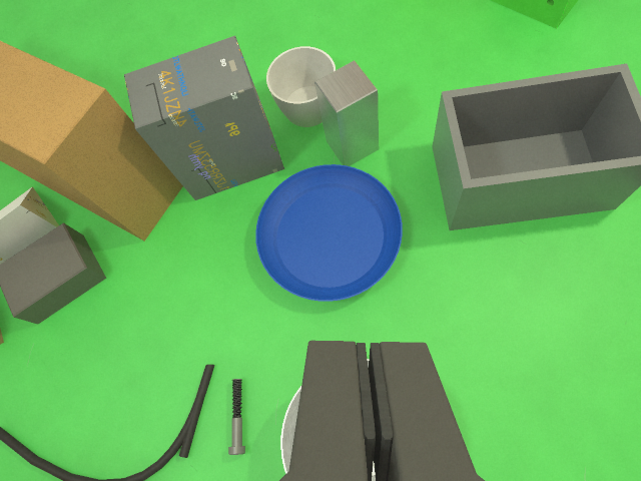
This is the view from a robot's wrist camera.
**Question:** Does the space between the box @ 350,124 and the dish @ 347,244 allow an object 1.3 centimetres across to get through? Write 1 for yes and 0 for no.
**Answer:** 0

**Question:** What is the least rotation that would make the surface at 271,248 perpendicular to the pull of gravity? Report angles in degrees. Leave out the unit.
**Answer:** 40

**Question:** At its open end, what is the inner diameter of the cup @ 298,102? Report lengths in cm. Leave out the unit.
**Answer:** 5.8

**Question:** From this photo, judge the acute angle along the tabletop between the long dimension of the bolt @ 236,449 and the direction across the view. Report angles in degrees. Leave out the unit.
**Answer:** 86

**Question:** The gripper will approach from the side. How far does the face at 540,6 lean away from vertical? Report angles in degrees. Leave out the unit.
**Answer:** 0

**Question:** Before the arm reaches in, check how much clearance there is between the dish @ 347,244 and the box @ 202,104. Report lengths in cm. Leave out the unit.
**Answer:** 2.0

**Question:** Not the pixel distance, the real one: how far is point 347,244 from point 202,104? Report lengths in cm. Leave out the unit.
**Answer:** 15.8

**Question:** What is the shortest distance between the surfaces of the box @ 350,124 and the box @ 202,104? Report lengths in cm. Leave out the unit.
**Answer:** 4.5

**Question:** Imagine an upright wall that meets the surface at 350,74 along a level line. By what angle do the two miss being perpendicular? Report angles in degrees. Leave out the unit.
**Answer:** 0

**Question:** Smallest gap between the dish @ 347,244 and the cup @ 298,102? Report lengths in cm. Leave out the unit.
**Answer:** 4.8

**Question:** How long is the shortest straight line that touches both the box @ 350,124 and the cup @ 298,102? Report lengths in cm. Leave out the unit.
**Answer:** 1.3

